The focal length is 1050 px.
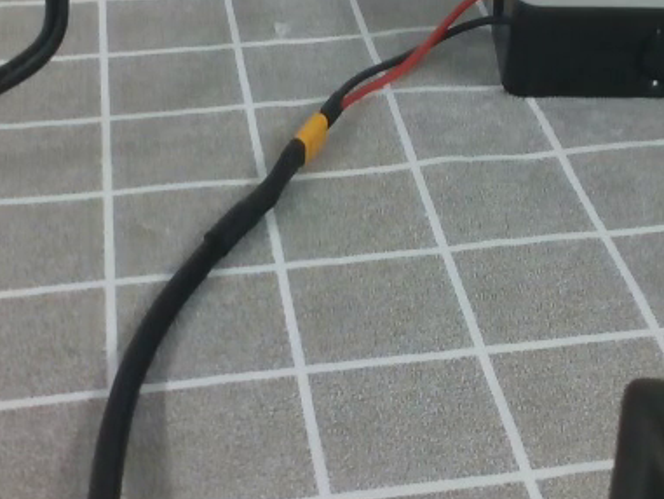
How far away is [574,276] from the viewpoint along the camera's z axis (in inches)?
11.96

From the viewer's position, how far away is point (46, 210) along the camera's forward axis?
32.3 cm

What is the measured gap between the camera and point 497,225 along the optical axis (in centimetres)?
31.8

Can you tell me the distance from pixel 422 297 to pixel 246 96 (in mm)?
108

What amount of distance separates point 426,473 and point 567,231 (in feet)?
0.317

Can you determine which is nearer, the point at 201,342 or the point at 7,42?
the point at 201,342

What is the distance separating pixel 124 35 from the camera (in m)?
0.395

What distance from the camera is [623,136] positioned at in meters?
0.349

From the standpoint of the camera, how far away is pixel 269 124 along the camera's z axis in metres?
0.351

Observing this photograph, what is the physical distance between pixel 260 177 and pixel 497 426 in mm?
114

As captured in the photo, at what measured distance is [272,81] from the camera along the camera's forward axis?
14.50 inches

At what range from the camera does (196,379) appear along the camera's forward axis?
275mm

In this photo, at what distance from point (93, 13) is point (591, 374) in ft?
0.792

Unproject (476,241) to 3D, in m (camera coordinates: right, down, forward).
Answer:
(0.042, -0.002, 0.312)

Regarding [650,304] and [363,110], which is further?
[363,110]

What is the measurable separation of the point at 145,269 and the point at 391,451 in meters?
0.092

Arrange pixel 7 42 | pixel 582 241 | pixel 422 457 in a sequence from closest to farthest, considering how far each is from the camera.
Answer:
pixel 422 457 → pixel 582 241 → pixel 7 42

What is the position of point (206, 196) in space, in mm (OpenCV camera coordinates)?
(-39, -16, 325)

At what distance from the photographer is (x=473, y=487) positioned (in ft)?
0.829

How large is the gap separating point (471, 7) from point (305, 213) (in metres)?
0.133

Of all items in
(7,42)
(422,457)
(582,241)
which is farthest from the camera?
(7,42)

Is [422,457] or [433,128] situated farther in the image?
[433,128]

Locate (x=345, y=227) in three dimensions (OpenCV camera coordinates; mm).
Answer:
(4, -7, 317)
